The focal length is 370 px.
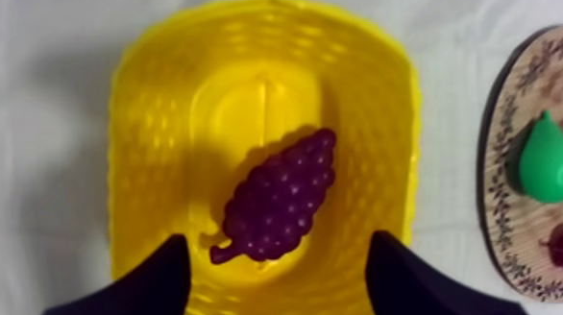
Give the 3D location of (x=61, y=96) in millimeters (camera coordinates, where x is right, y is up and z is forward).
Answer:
(-201, 56, 296)

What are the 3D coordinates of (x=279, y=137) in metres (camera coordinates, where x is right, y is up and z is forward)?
(-0.002, 0.016, 0.309)

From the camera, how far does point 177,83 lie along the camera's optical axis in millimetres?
266

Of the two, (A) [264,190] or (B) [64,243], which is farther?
(B) [64,243]

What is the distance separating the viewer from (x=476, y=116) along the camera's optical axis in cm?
31.7

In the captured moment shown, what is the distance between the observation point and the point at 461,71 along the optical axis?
12.31 inches

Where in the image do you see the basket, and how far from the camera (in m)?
[140, 164], 0.234 m

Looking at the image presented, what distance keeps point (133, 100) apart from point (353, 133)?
17.0cm

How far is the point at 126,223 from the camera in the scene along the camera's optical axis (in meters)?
0.217

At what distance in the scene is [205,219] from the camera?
31.2 centimetres

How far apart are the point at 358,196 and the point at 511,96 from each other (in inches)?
7.30

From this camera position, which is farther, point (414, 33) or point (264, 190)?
point (414, 33)

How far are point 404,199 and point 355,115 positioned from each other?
85mm

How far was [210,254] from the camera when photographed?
0.287m

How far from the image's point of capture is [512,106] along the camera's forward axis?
30.8 cm

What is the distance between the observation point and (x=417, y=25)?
308mm

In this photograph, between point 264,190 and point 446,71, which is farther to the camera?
point 446,71

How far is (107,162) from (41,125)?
0.263 feet
